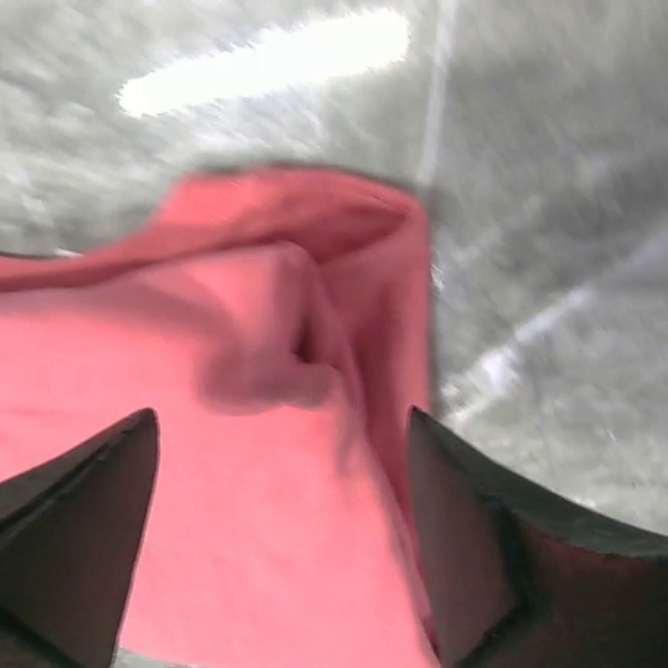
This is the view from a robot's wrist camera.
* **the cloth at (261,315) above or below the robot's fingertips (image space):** above
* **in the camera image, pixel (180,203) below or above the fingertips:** above
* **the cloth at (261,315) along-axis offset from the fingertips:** 0.026 metres
